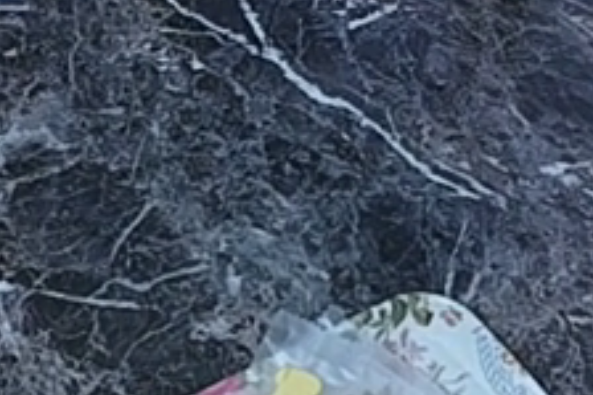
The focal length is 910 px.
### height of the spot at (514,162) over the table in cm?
Approx. 0.0 centimeters

